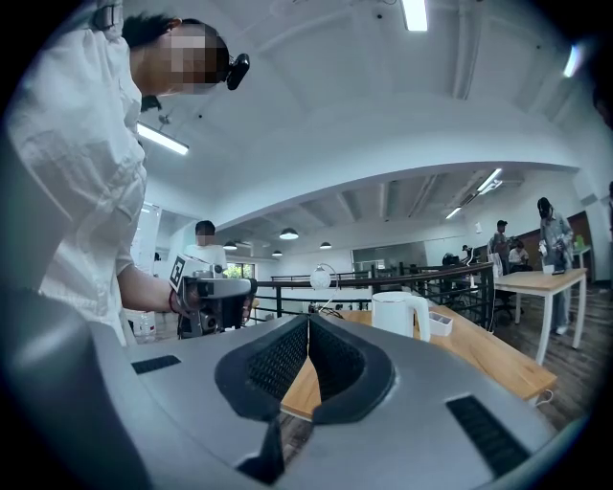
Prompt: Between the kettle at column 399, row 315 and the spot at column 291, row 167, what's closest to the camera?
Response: That would be the kettle at column 399, row 315.

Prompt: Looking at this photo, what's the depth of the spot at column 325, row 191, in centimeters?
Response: Looks like 186.8 centimeters.

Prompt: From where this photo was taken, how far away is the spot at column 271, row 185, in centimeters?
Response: About 224.1 centimeters.

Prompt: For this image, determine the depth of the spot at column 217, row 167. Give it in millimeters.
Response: The depth is 2929 millimeters.

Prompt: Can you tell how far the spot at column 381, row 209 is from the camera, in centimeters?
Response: 554.2 centimeters, roughly.

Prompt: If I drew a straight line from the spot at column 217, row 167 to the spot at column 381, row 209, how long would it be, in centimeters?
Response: Roughly 584.6 centimeters in a straight line.

